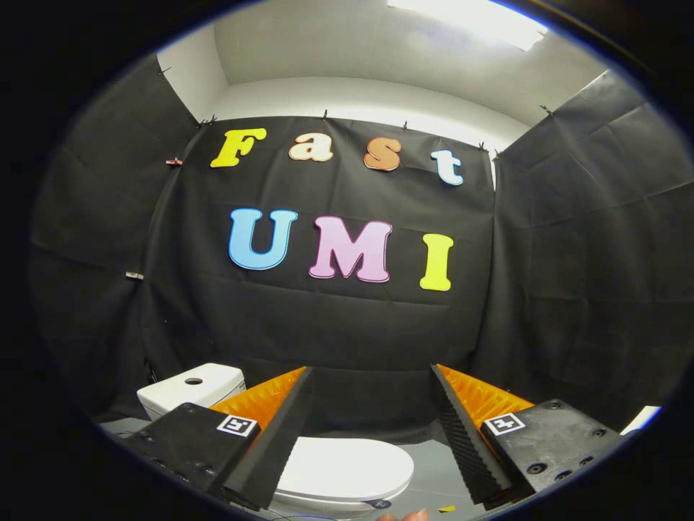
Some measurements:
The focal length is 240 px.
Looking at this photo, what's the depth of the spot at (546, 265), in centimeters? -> Approximately 75.4 cm.
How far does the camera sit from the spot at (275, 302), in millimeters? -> I'd estimate 970 mm.
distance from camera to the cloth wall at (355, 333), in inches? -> It's 38.4 in away.
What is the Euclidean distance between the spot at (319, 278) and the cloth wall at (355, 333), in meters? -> Around 0.311 m, point to point.
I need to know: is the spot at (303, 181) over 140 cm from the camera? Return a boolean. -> false
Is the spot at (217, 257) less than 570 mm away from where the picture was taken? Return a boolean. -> false
